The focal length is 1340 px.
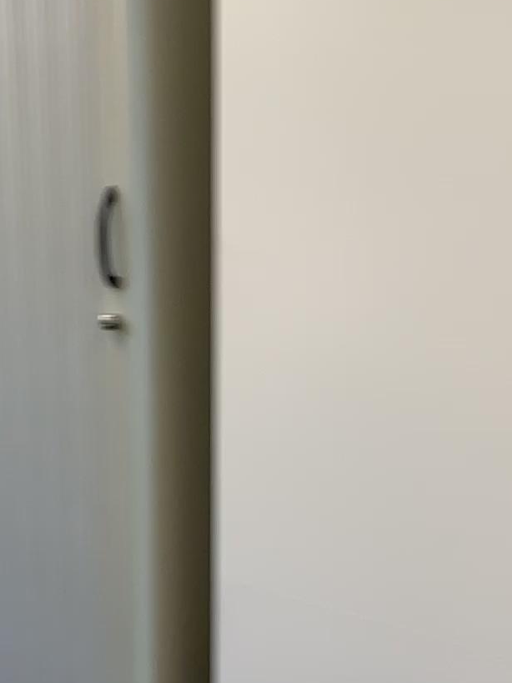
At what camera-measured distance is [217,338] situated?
1.94m

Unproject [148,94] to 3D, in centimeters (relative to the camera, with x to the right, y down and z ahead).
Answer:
(-16, -36, 192)

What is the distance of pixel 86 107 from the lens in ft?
6.26

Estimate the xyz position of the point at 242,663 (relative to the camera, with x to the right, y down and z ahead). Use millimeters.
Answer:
(-21, 488, 2052)

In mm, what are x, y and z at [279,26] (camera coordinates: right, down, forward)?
(31, -414, 1735)

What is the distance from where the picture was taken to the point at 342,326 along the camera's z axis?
181cm

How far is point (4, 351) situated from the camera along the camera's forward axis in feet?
7.03

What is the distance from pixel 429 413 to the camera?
5.85ft

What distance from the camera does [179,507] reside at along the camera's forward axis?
2.20m

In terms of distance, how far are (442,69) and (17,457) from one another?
982 millimetres

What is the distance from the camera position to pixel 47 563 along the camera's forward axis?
7.28ft

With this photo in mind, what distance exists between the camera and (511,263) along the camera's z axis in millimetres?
1670

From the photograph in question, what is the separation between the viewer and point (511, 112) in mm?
1615
